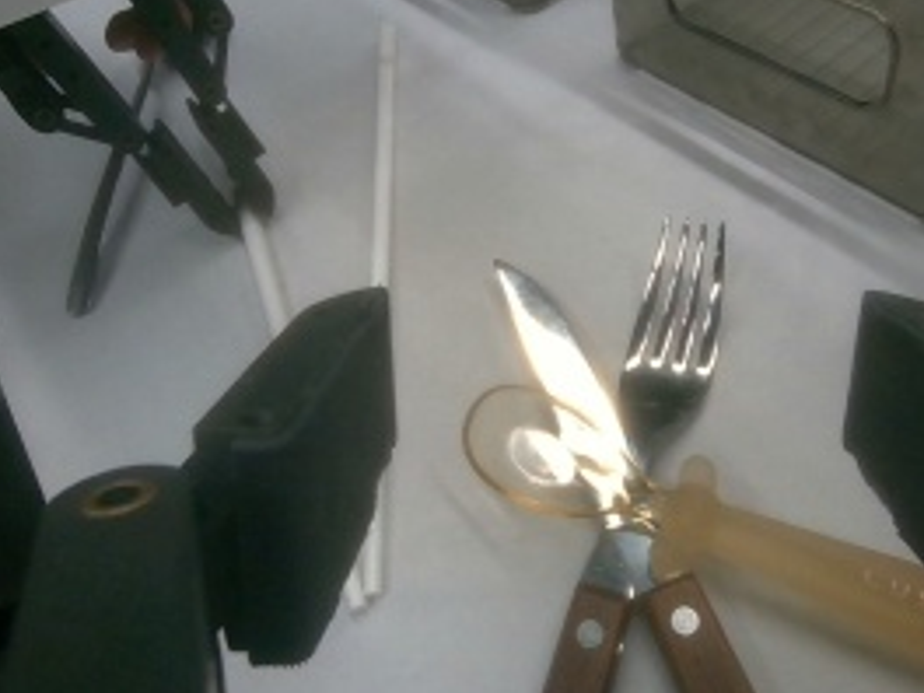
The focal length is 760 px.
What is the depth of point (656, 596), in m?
0.163
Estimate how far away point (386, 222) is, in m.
0.263
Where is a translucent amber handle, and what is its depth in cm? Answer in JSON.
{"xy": [866, 593], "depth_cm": 15.3}
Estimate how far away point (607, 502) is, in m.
0.183
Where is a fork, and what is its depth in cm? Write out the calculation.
Position in the image: (673, 337)
Opposite edges: (636, 331), (717, 354)
Size in the image = sqrt((717 - 636)^2 + (354 - 331)^2) = 84 px
Physical size ≈ 2.3 cm
Depth = focal length * physical size / size in the image = 760 * 2.3 / 84 = 20.8 cm
